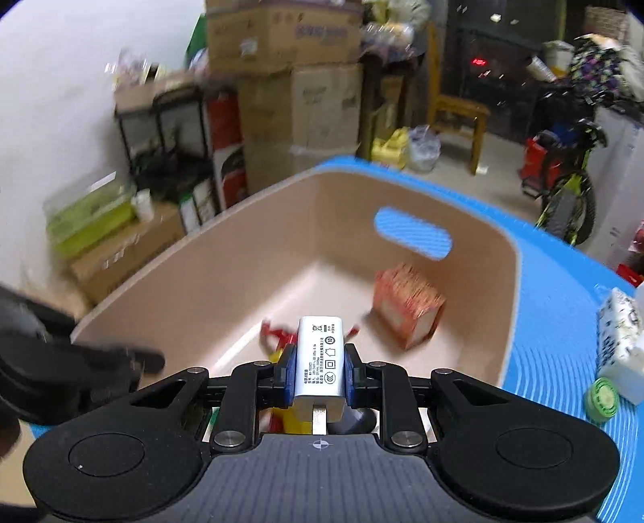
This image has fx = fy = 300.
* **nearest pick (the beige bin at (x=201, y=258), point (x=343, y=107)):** the beige bin at (x=201, y=258)
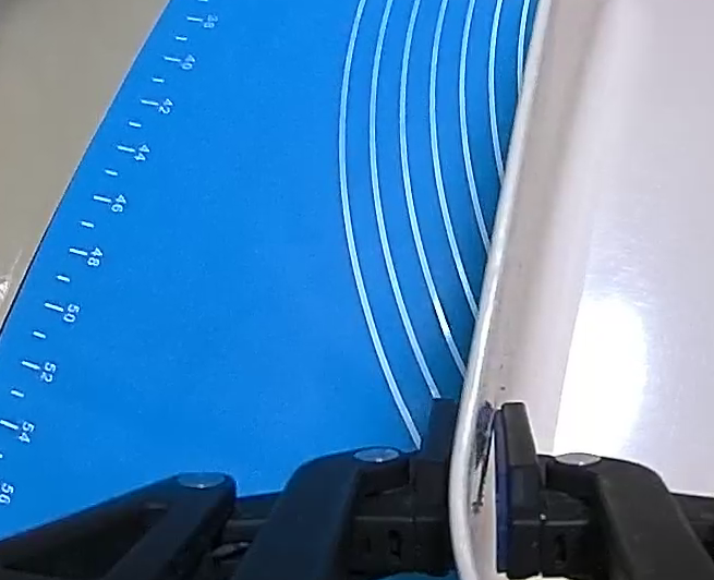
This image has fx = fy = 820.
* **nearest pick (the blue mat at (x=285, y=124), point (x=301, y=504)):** point (x=301, y=504)
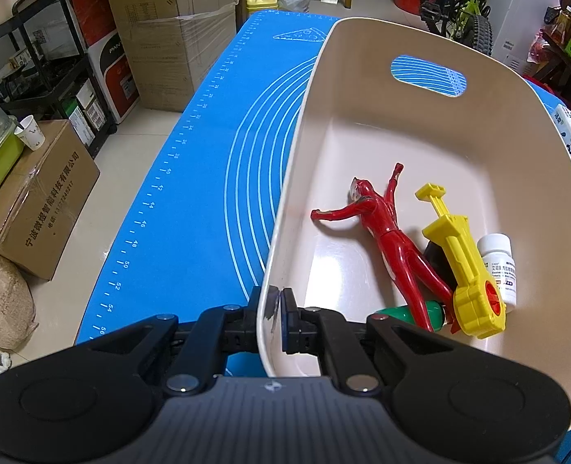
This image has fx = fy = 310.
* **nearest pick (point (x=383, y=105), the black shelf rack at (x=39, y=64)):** point (x=383, y=105)
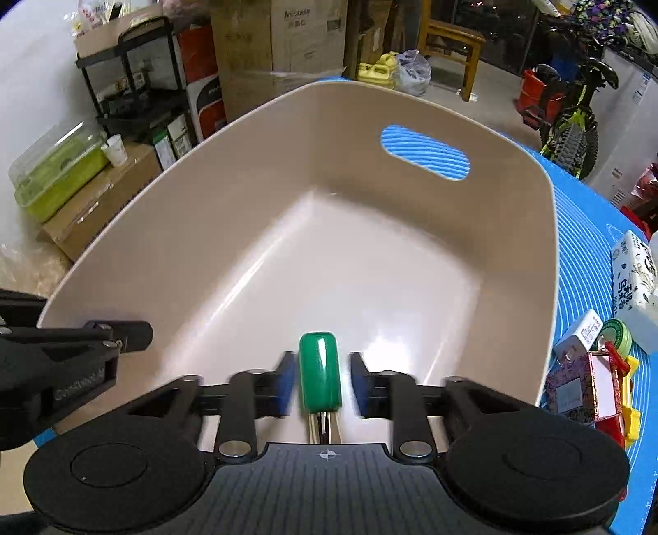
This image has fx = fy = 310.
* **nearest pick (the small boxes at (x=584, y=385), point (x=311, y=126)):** the small boxes at (x=584, y=385)
